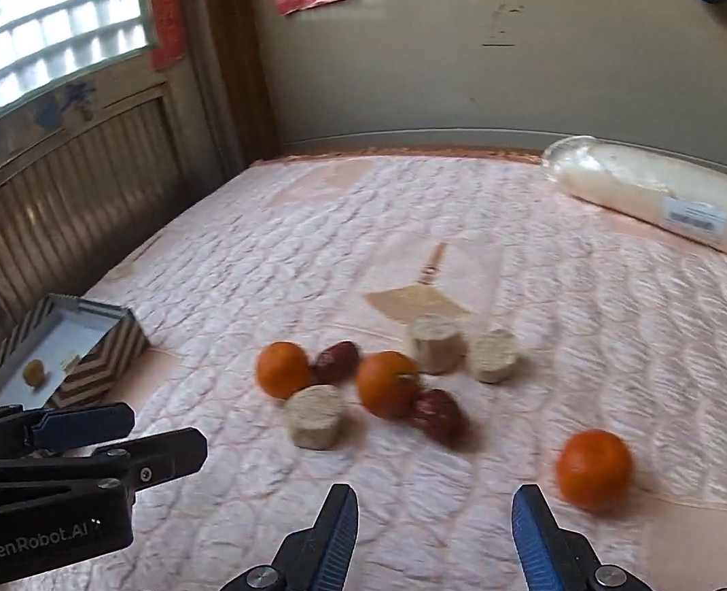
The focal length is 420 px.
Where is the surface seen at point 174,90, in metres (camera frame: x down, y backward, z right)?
(-0.392, -0.652, -0.353)

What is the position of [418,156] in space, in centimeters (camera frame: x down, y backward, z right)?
(-19.2, -55.1, 6.8)

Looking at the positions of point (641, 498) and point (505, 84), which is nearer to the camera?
point (641, 498)

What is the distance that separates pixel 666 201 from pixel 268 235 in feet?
1.233

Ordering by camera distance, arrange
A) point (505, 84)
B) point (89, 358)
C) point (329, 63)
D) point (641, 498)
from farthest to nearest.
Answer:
point (329, 63) > point (505, 84) > point (89, 358) > point (641, 498)

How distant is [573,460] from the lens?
13.8 cm

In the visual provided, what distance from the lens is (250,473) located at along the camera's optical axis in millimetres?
192

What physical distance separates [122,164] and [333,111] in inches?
16.17

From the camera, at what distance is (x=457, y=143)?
728mm

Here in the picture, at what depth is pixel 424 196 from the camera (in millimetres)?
430

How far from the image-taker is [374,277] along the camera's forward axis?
31.5 cm

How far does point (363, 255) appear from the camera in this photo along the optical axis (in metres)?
0.347

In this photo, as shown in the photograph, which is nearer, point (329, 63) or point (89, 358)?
point (89, 358)

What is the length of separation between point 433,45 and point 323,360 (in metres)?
0.648

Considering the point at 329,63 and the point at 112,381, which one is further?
the point at 329,63

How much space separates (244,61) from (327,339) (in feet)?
2.428

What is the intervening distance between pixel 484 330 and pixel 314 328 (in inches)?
4.36

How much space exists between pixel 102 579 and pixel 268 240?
32.7 cm

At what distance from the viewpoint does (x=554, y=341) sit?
0.739 feet

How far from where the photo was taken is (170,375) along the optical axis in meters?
0.270

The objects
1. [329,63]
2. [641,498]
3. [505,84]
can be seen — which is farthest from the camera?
[329,63]

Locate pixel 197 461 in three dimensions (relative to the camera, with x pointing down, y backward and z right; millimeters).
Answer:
(64, -153, -71)

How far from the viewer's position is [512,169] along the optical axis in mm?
467
